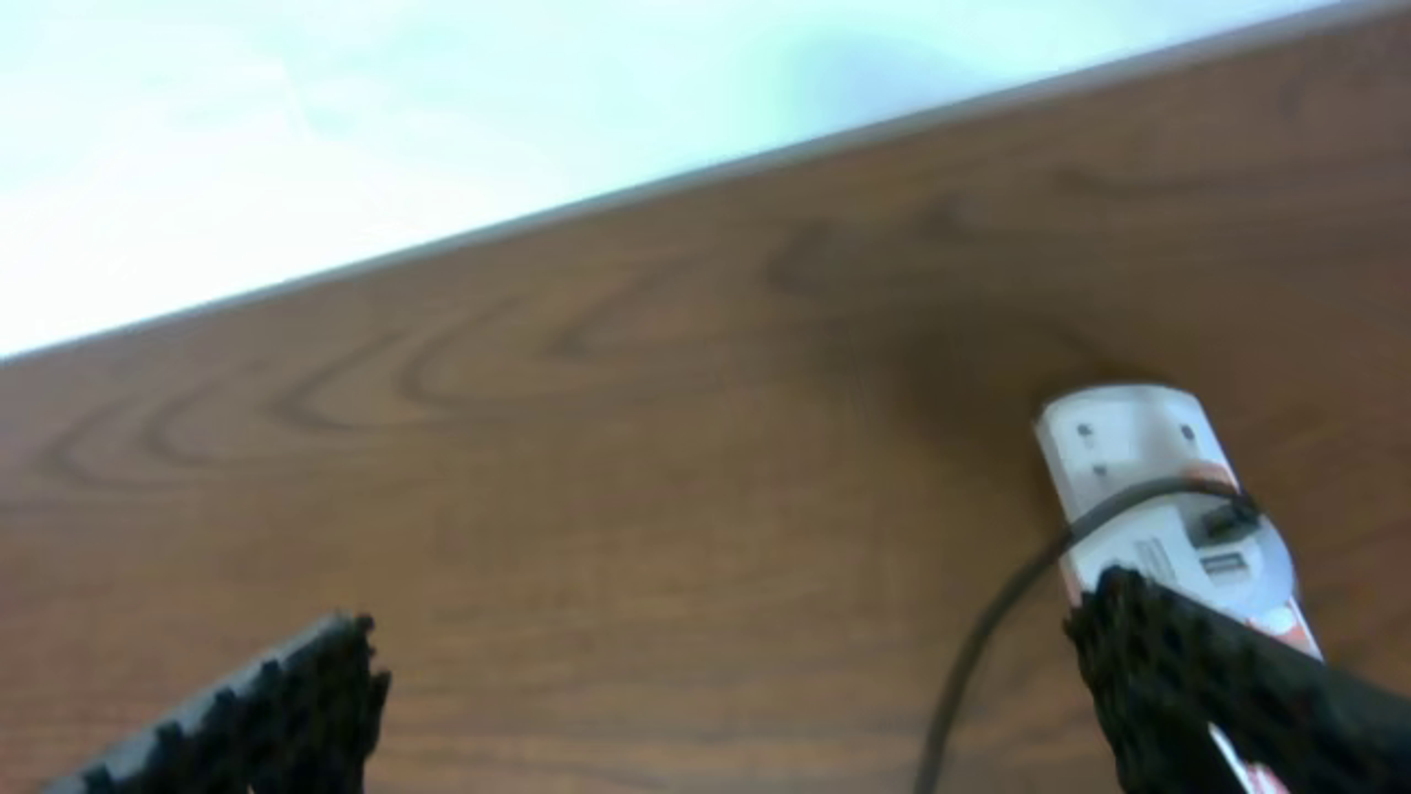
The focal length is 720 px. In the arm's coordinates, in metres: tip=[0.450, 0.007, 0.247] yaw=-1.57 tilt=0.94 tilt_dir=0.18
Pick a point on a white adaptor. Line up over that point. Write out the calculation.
White adaptor: at (1125, 433)
Spot straight below the gripper: (835, 737)
Offset right in the picture ~ 0.135 m
Offset up in the picture ~ 0.118 m
Picture right, in the arm's axes = (cos(yaw), sin(yaw)) = (cos(-1.57), sin(-1.57)) = (0.001, -1.000)
Picture up, in the arm's axes = (-sin(yaw), cos(yaw)) = (1.000, 0.001)
Move = offset right * picture right + offset up * picture up = 0.135 * (0.001, -1.000) + 0.118 * (1.000, 0.001) = (0.118, -0.135) m
New position = tip + move = (0.450, 0.007) + (0.118, -0.135) = (0.568, -0.128) m
Distance to move = sqrt(0.118**2 + (-0.135)**2) = 0.179 m
Lined up before the move (within 0.02 m)? 0.179 >= 0.02, so no
